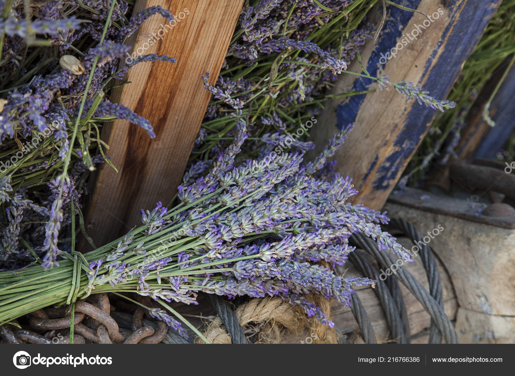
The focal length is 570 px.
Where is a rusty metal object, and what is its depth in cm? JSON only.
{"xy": [82, 330], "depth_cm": 65.0}
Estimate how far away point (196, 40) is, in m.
0.686
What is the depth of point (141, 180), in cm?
76.2
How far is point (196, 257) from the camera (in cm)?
65.3
